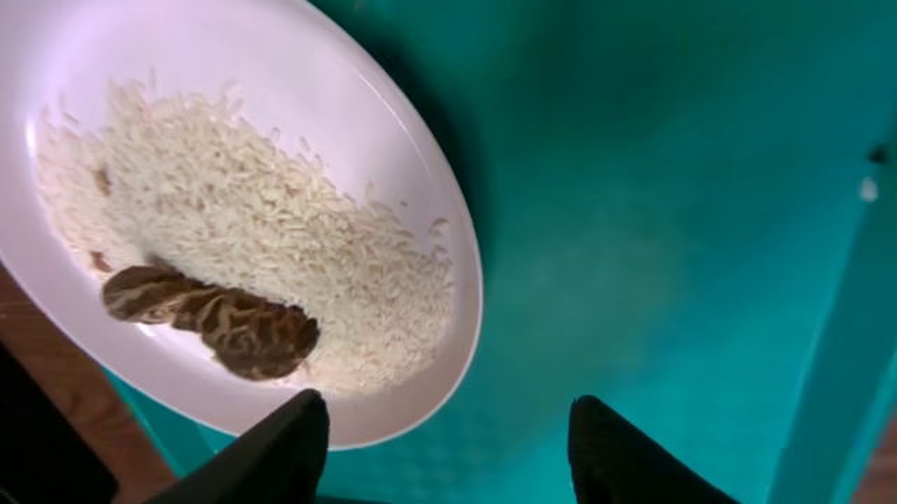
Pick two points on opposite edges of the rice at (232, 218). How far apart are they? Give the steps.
True span ≈ 14.0 cm
Opposite edges: (84, 133), (439, 337)
Span in the image = √((439 − 84)² + (337 − 133)²) = 409 px
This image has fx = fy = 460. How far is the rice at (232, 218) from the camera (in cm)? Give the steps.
Distance = focal length × true span / span in the image = 460 × 14.0 / 409 = 15.7 cm
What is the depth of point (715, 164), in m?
0.12
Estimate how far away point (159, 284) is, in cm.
15.6
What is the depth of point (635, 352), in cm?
16.0
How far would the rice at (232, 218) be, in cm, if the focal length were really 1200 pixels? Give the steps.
Distance = focal length × true span / span in the image = 1200 × 14.0 / 409 = 41.1 cm
